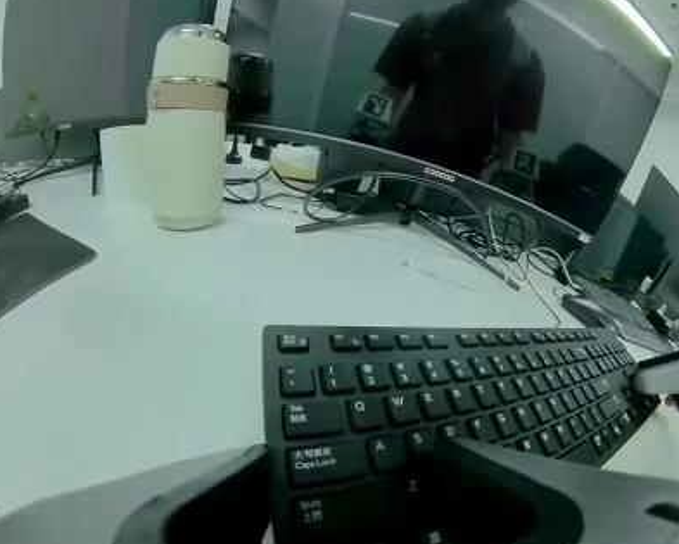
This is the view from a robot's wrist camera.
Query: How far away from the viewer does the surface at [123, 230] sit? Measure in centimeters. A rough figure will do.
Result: 25 cm.
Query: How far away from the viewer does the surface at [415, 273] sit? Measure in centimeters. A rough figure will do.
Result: 30 cm.
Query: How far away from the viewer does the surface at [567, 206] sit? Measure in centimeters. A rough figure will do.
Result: 33 cm.
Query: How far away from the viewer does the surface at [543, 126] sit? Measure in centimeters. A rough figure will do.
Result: 28 cm.
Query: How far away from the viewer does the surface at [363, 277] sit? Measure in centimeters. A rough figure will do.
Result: 26 cm.
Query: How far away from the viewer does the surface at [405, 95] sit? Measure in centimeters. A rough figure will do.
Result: 30 cm.
